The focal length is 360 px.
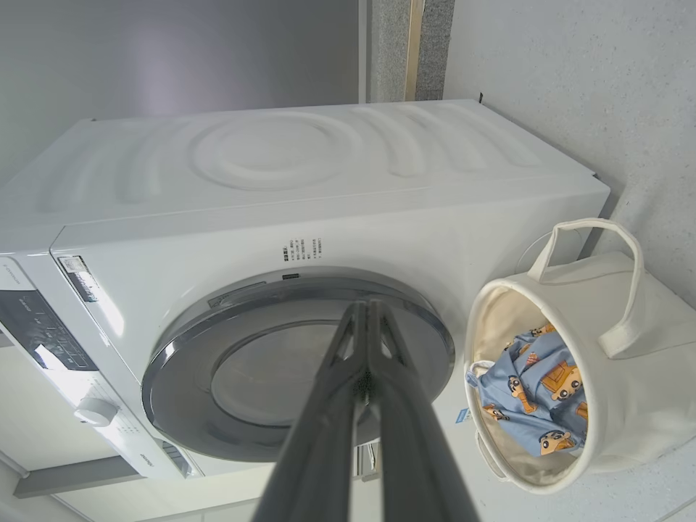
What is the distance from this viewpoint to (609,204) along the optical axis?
51.9 cm

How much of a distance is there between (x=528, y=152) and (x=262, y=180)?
0.430 m

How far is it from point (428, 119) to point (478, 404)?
53.6cm

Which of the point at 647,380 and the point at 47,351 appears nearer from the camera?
the point at 647,380

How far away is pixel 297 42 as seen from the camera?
1.015 meters

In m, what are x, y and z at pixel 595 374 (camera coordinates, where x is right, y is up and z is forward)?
(0.233, -0.108, 0.319)

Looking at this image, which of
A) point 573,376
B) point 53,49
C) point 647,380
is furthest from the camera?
point 53,49

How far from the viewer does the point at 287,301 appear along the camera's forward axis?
1.404 ft

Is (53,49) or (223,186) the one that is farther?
(53,49)

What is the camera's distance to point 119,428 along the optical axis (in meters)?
0.622

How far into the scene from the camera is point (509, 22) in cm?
71.3

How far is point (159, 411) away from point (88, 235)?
0.285 meters

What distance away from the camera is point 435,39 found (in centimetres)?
91.2

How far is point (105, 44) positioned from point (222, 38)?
0.944ft

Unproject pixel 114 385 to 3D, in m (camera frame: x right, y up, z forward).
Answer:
(-0.344, -0.184, 0.534)

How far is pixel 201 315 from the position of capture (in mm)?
434

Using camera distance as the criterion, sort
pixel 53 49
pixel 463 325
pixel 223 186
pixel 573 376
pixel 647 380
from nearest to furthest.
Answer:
pixel 647 380
pixel 573 376
pixel 223 186
pixel 463 325
pixel 53 49

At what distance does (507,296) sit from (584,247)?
16.5 cm

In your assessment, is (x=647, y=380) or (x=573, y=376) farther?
(x=573, y=376)

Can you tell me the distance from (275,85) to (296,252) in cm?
82.0

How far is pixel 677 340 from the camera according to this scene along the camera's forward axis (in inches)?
13.72

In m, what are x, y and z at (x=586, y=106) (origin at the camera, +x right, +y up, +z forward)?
(0.386, 0.251, 0.545)

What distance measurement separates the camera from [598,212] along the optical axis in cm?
49.7
